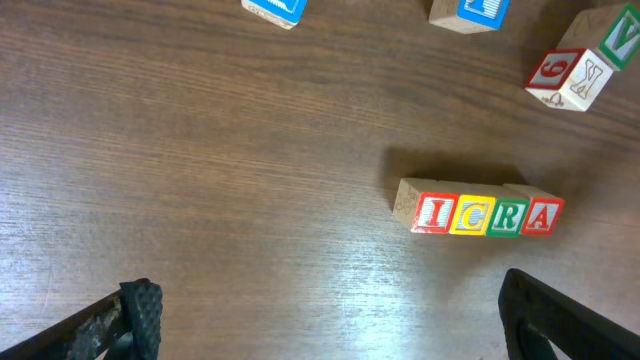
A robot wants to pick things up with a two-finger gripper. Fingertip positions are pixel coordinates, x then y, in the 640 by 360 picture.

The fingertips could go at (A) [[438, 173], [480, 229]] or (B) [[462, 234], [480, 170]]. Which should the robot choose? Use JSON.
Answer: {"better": "B", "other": "finger_hits_object"}

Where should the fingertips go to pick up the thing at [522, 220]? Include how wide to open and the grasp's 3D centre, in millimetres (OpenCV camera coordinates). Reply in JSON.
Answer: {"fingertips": [[459, 240], [486, 162]], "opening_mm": 66, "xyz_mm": [118, 17, 251]}

